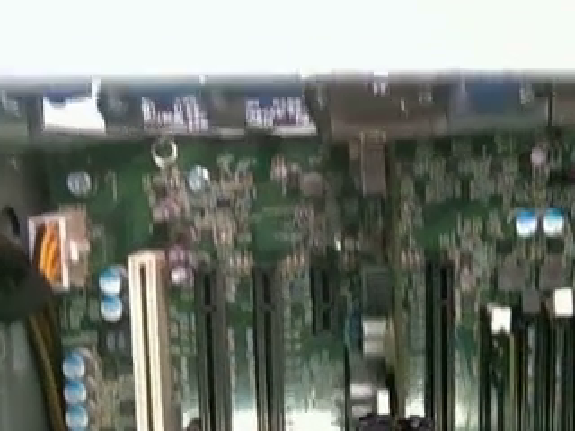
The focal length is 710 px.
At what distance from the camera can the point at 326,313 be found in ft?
0.82

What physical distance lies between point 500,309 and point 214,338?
0.10 meters

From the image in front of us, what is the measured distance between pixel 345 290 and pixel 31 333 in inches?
4.29

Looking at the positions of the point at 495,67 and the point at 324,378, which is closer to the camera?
the point at 495,67

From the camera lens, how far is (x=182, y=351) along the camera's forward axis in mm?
257

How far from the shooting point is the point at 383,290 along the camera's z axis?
24.8 centimetres

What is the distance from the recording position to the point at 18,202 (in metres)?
0.25

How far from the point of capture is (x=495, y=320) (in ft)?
0.76

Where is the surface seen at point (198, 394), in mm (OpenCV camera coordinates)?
(-31, 64, 255)

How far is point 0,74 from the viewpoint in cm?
10.1

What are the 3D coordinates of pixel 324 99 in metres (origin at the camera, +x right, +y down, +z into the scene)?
(0.007, -0.023, 0.140)

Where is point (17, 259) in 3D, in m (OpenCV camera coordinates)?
(-0.082, 0.013, 0.223)

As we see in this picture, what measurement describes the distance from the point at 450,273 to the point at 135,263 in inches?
4.22

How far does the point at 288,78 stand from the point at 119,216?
6.60 inches

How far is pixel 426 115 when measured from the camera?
0.14 meters

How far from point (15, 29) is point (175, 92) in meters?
0.04

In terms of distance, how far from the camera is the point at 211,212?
0.25m

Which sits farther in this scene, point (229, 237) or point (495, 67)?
point (229, 237)

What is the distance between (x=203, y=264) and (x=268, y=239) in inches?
0.95

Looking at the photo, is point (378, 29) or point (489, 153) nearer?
point (378, 29)

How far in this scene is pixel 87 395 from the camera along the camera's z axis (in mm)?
259
